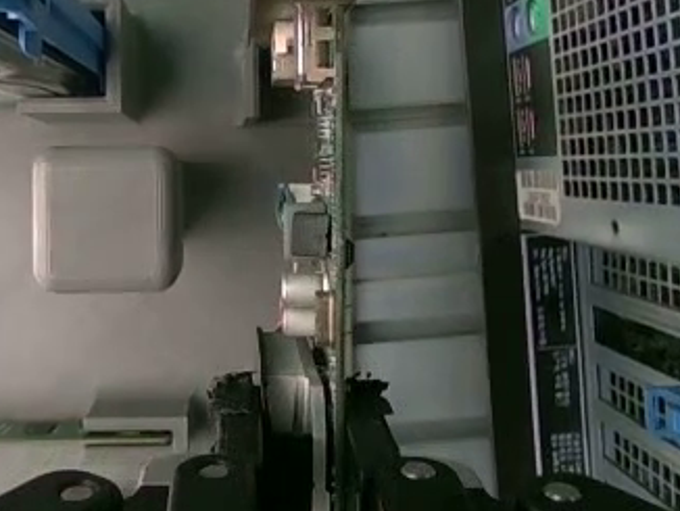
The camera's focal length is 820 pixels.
In this image, which is closer: the card seen at [307, 80] or the point at [205, 349]? the card seen at [307, 80]
How far would I have to move to get from the card seen at [307, 80] to the point at [449, 128] in a straight line, in millimeters? 171 mm
Length of the straight line joining the point at [449, 336] and the point at [614, 397], in millimeters? 61 mm
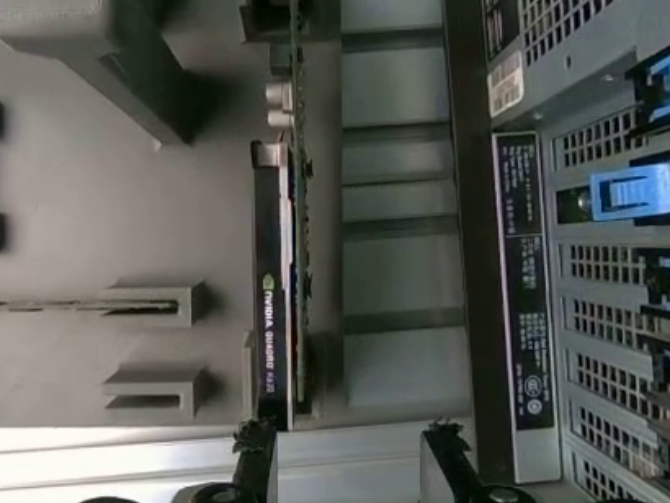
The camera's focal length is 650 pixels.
In this image, which is closer: the point at [665, 100] or the gpu seen at [281, 270]? the point at [665, 100]
How far would I have to move to get from the gpu seen at [281, 270] to the point at [665, 100] in a straight line, in millimeters? 109 mm
Length of the straight line joining the point at [28, 351] and the point at [85, 105], in millimeters? 105 mm
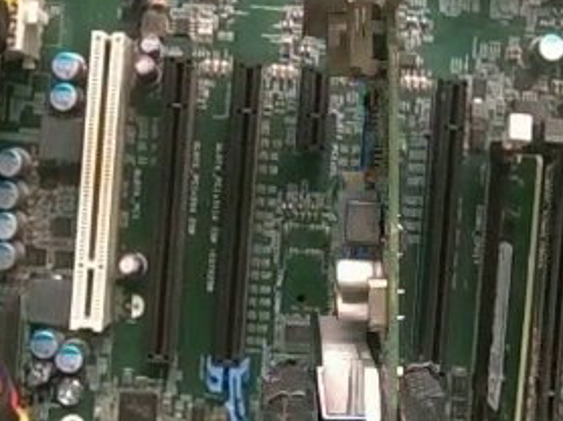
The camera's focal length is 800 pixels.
How far would I have to move to get from the point at [134, 112] to the point at [343, 94] in a straight line, in millimeters? 63 mm
Length of the straight line joining the point at [104, 304] and the point at [90, 349], in millimeters? 20 mm
